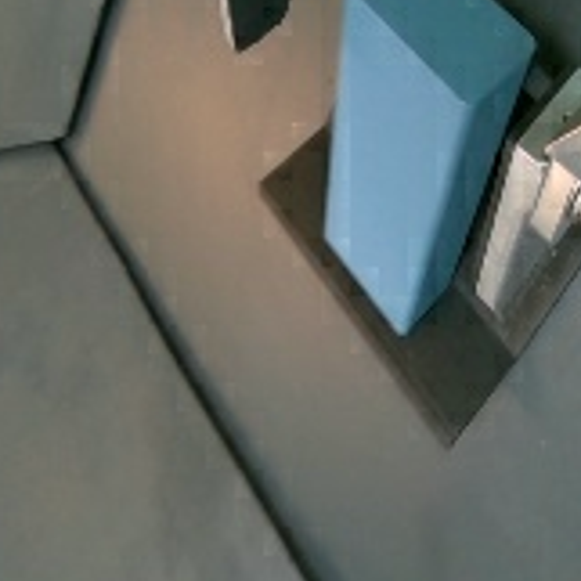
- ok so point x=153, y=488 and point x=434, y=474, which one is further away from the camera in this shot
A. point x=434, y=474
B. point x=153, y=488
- B. point x=153, y=488
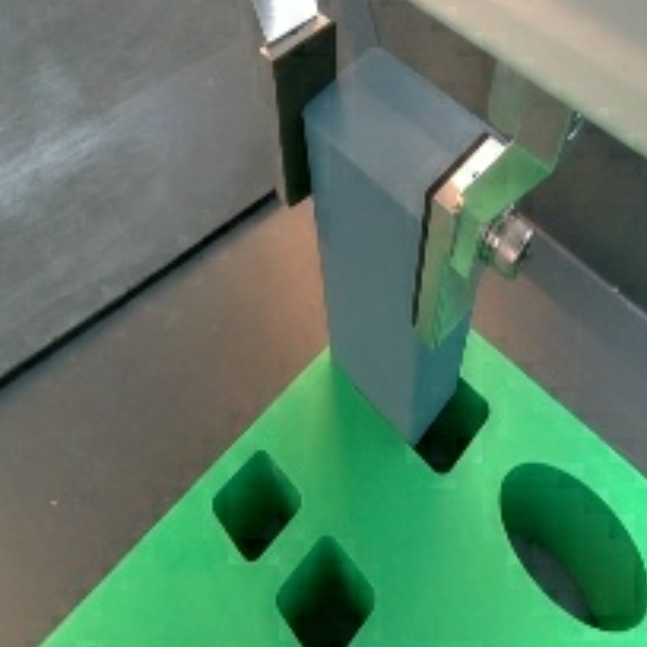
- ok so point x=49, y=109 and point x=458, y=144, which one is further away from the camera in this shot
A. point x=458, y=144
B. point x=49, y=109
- B. point x=49, y=109
